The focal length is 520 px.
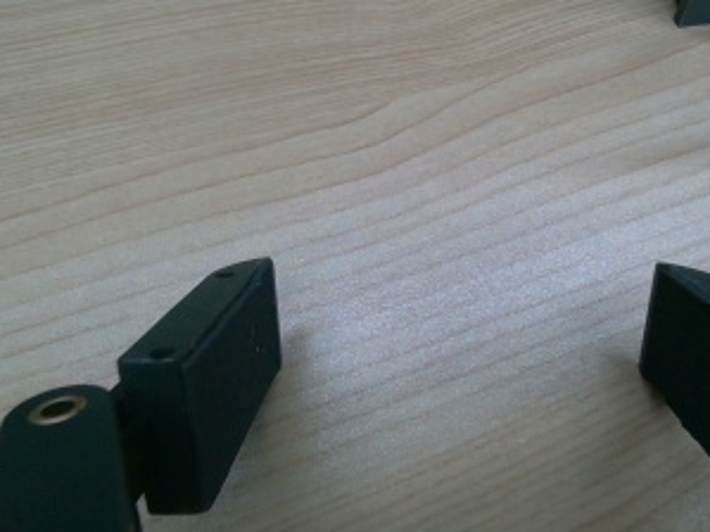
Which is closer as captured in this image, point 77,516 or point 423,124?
point 77,516

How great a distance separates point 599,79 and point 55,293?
0.499 ft

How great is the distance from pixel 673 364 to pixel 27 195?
151 millimetres

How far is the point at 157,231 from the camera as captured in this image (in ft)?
0.432

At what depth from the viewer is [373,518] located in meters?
0.098

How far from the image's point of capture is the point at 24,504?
0.168 ft

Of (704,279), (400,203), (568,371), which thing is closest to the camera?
(704,279)

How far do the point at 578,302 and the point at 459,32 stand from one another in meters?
0.092

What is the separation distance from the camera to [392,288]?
4.68 inches

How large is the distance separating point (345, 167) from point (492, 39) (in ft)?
0.209

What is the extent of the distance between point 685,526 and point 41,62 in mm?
202

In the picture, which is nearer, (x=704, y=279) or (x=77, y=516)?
(x=77, y=516)

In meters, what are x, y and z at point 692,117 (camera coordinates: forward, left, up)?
(0.133, -0.093, 0.041)

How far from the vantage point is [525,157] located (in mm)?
132

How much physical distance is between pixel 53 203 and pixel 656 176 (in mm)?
154

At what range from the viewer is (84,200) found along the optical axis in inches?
5.42

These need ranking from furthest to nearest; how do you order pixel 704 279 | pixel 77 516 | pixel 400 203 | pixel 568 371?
pixel 400 203 > pixel 568 371 > pixel 704 279 > pixel 77 516

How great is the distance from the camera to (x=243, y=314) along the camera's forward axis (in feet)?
0.265

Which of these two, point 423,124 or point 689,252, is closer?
point 689,252

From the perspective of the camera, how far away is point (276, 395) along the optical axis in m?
0.111

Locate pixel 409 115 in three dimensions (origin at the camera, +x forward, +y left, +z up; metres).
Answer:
(0.141, -0.015, 0.042)

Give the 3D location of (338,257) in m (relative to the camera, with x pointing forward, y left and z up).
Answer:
(0.124, 0.004, 0.002)

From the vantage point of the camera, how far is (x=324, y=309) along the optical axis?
0.388 ft
